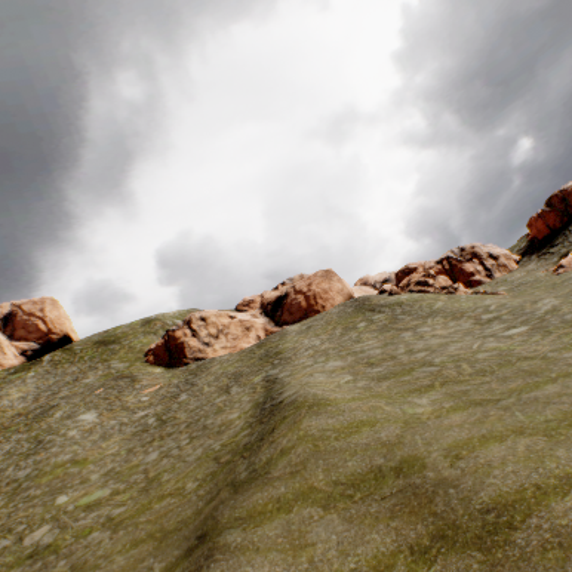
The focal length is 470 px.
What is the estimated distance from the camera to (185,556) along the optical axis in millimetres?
12606

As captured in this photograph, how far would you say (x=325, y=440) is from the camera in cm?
1517

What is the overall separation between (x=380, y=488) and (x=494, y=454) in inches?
121

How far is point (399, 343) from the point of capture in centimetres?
2759

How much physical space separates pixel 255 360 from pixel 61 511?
18.5 meters

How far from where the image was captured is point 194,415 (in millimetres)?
30549

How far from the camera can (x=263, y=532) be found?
37.8 ft

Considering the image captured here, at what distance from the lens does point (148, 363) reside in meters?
55.5

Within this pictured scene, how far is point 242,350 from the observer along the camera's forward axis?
46676 mm

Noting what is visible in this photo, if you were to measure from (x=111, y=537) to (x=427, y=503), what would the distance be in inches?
518

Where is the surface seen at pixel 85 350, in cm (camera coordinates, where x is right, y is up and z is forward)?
(-2716, -934, 6757)

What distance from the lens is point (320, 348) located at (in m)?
32.6

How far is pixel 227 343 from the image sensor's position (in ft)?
169

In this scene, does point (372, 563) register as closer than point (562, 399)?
Yes

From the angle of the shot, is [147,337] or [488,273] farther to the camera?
[147,337]

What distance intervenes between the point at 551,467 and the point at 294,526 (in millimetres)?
6365

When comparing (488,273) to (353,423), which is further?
(488,273)

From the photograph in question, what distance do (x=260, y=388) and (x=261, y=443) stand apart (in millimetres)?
10883

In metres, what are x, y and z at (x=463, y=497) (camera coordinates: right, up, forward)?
(4.00, -4.78, 9.80)

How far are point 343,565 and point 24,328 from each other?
7785 centimetres

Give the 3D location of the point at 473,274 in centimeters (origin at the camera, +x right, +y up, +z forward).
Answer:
(1858, 95, 4580)

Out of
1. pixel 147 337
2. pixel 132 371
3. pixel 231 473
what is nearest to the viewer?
pixel 231 473

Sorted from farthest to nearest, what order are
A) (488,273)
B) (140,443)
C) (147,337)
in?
(147,337)
(488,273)
(140,443)
